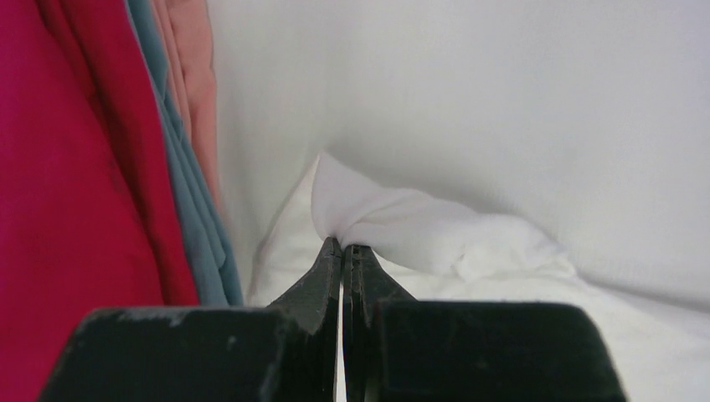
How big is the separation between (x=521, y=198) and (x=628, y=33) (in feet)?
0.414

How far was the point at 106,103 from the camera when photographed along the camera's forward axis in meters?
0.152

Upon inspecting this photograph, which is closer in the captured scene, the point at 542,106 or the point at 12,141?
the point at 12,141

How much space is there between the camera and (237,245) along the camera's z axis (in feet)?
0.749

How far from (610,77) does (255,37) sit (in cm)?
22.8

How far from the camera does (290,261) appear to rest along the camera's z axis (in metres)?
0.224

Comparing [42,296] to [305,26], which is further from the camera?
[305,26]

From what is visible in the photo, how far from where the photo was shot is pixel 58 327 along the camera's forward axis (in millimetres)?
142

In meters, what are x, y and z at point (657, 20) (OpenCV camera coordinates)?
(0.195, -0.117, 0.231)

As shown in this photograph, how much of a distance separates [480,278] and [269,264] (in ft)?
0.424

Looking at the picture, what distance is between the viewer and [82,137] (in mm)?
142

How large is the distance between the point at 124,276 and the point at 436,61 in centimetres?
20.4

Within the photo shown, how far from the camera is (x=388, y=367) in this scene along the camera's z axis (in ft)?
0.099

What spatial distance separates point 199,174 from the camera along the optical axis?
193mm

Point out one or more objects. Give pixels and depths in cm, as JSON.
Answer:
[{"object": "white t-shirt", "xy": [418, 231], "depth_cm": 17.7}]

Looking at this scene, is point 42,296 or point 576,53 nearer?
point 42,296

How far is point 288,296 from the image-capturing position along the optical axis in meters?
0.086

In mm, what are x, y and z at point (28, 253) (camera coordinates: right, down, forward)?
(-129, 21, 142)
